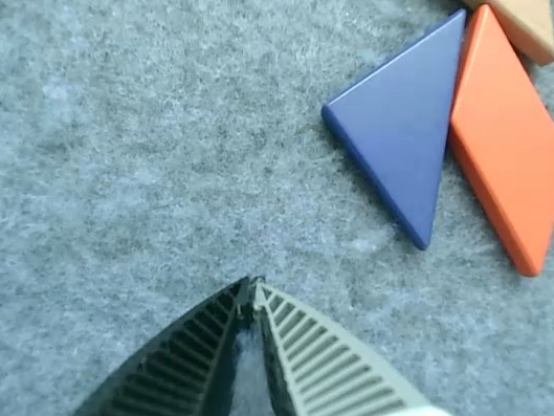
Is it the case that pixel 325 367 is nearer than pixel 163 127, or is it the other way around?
pixel 325 367

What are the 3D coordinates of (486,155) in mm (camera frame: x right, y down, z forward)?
(56, -14, 127)

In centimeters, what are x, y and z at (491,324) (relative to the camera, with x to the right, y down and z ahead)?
(6.0, 3.3, 13.2)

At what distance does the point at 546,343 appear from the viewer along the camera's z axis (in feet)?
0.435

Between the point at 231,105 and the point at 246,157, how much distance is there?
15mm

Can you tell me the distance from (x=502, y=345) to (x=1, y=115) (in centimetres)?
15.2

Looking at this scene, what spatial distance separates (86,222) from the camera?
131 mm

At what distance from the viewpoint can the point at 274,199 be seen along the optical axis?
0.132 metres

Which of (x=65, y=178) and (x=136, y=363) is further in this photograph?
(x=65, y=178)

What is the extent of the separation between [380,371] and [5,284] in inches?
4.00

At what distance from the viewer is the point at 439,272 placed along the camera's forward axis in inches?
5.22

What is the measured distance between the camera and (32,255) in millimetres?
129

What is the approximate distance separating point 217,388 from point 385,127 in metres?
0.075

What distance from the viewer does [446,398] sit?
0.427ft

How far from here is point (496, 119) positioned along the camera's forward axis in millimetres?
127

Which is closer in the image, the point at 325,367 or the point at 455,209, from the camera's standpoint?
the point at 325,367

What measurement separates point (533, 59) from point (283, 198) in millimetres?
79

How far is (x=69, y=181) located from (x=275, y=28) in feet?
0.234

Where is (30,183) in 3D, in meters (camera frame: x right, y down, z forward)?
(-0.067, -0.007, 0.130)

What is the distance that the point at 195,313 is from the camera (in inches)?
4.33

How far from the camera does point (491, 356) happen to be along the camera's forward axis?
132 millimetres
